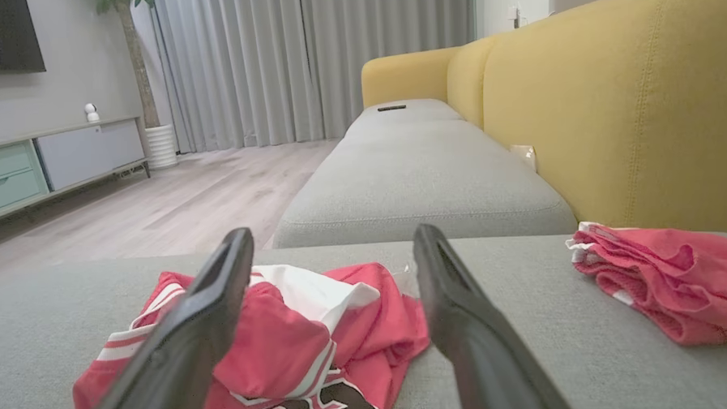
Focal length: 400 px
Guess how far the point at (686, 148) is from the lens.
~58.2 cm

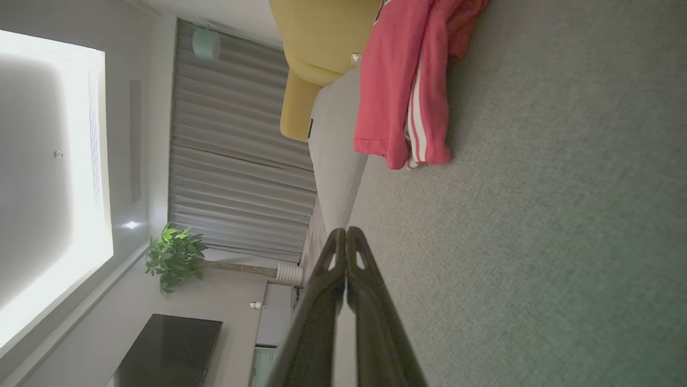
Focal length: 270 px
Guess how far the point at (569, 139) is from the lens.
~12.1 cm

